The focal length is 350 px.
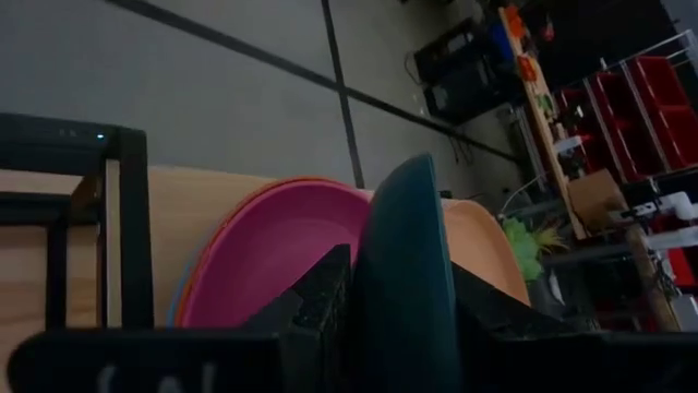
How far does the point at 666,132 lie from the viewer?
285.6cm

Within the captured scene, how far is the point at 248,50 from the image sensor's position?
1.637m

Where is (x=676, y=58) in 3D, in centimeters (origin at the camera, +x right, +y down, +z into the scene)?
(271.4, -118.6, 292.2)

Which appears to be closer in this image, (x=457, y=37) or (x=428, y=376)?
(x=428, y=376)

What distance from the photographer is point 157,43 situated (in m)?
1.314

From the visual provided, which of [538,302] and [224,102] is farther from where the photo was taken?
[538,302]

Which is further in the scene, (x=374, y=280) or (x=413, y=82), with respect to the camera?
(x=413, y=82)

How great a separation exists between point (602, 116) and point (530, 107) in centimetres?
120.6

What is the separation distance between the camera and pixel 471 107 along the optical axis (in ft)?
9.405

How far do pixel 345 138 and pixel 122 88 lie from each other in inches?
42.01

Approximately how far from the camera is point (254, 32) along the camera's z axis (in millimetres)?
1699

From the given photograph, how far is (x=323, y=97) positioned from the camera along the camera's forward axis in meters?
1.920

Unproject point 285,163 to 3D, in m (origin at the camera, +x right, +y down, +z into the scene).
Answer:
(-0.298, -0.167, 1.586)

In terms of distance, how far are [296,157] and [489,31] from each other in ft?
6.438

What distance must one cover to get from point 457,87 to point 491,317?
297.8 centimetres

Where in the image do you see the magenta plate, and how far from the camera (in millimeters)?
(273, 251), 213 millimeters

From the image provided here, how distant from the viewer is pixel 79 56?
1106mm

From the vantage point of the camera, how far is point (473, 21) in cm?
273.5
